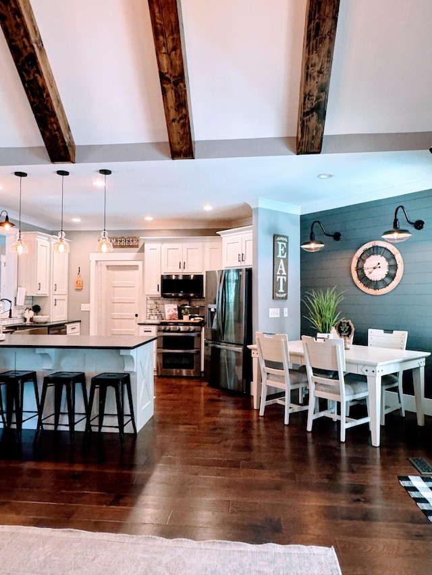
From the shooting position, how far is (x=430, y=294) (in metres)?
4.41

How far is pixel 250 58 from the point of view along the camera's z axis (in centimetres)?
306

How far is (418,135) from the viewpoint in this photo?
135 inches

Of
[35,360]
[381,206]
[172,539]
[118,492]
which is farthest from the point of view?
[381,206]

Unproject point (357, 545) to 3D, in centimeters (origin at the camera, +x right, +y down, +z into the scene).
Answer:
(76, 139, 208)

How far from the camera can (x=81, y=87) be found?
10.9 feet

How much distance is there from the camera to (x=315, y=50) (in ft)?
9.25

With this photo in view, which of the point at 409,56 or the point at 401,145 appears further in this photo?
the point at 401,145

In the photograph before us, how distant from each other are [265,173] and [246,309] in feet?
6.49

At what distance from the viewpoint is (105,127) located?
359 centimetres

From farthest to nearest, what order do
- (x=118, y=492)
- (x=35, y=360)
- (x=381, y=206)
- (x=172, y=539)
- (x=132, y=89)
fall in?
(x=381, y=206), (x=35, y=360), (x=132, y=89), (x=118, y=492), (x=172, y=539)

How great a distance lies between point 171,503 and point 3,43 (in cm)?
363

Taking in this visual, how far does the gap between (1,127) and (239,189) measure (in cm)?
257

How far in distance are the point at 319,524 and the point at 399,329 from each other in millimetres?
3036

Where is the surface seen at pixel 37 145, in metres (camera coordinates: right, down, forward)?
(-1.75, -1.39, 3.76)

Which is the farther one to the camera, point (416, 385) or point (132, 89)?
point (416, 385)

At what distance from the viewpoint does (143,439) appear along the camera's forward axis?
3611mm

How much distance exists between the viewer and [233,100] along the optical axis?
3.31 metres

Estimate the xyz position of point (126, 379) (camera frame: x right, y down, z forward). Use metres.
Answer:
(-0.85, 0.88, 3.68)

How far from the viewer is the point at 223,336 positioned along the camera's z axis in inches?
221

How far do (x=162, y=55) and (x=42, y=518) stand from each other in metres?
3.25

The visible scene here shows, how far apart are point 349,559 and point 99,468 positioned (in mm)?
1908

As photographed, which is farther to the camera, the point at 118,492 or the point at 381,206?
the point at 381,206
